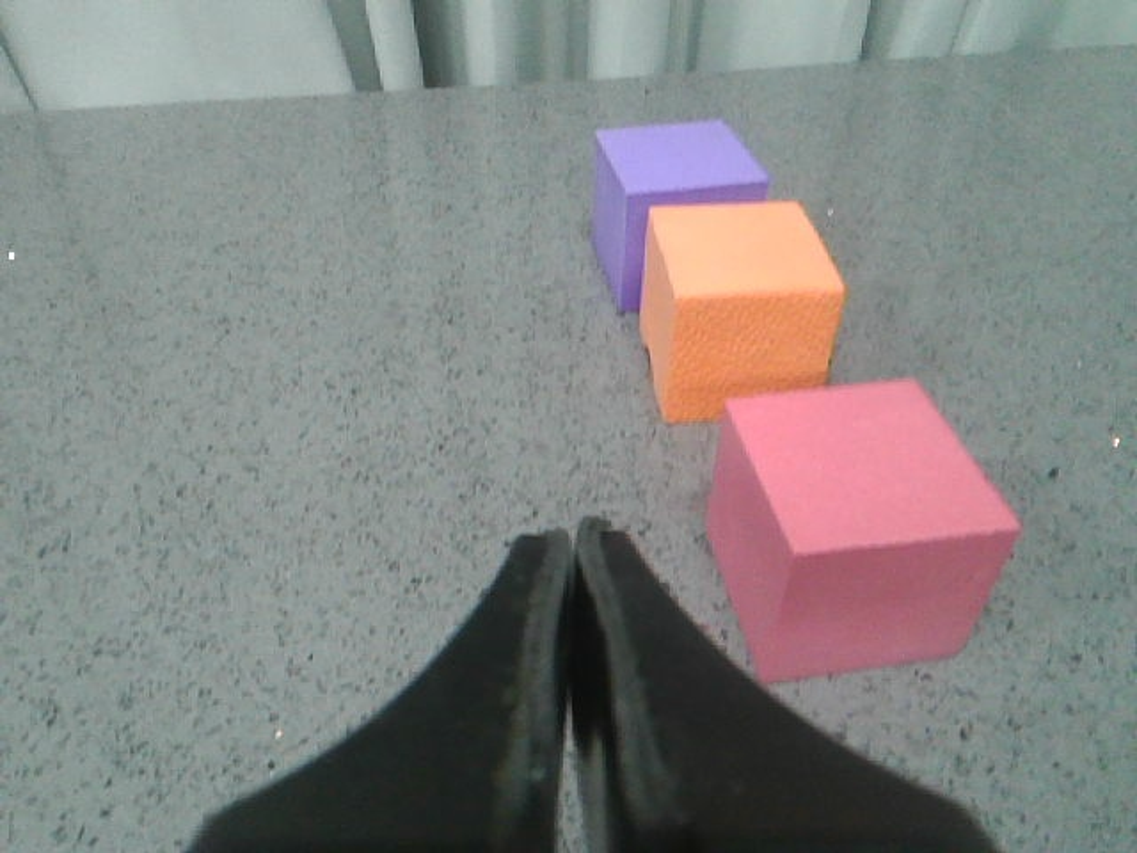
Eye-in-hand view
Nudge the purple block at (x=652, y=164) a little rightward in the picture: are the pink-red block at (x=862, y=534) and the purple block at (x=652, y=164) then further apart or closer together? -> closer together
Once the image is turned upside down by a half-turn rotation, is the pink-red block at (x=862, y=534) on the right or left of the purple block at (x=652, y=164)? -> left
If a horizontal line sweeps down the photo from its top edge, which would it touch first, the purple block at (x=652, y=164) or the pink-red block at (x=862, y=534)? -> the purple block
In standard image coordinates, where y grows downward, which of the purple block at (x=652, y=164) or the pink-red block at (x=862, y=534) has the larger y value? -> the pink-red block
